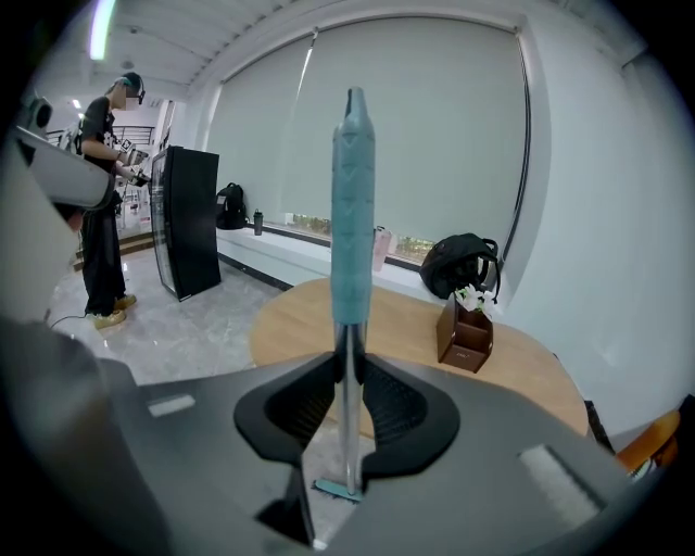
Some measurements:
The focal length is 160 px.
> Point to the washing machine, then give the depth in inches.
Washing machine not found.
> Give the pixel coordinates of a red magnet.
No red magnet visible.
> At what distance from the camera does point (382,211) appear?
39.9 in.
